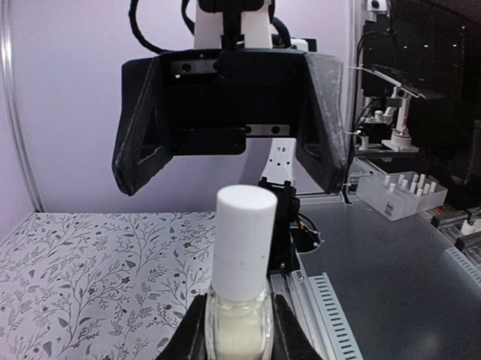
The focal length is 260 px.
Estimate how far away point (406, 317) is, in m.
0.328
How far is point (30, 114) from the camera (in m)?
0.605
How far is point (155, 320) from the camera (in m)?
0.362
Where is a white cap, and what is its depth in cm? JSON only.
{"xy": [246, 208], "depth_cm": 5.9}
